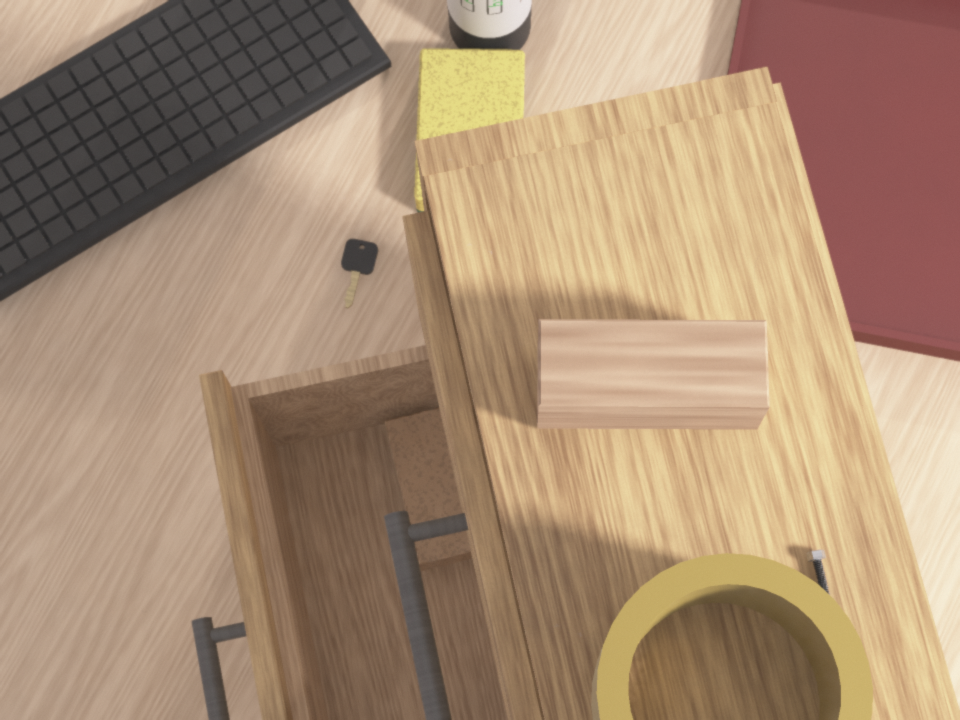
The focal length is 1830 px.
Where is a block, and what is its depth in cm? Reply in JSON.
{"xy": [652, 374], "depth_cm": 69.7}
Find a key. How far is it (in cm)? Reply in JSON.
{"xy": [358, 263], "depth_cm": 128.6}
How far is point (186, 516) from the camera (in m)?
1.24
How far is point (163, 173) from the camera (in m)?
1.29
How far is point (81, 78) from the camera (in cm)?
131.3
